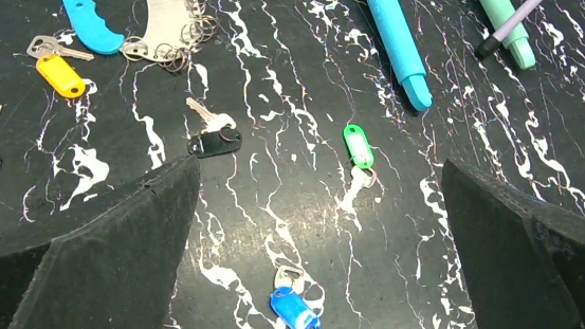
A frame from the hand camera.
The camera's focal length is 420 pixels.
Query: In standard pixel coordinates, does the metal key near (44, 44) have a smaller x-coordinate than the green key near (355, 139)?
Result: Yes.
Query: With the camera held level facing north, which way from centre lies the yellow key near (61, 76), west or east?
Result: West.
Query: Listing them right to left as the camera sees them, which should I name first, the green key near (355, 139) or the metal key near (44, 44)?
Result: The green key.
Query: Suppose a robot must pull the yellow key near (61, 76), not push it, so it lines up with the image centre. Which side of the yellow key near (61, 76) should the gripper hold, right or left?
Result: Right.
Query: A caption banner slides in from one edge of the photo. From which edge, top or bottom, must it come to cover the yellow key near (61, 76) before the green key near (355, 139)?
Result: Top.
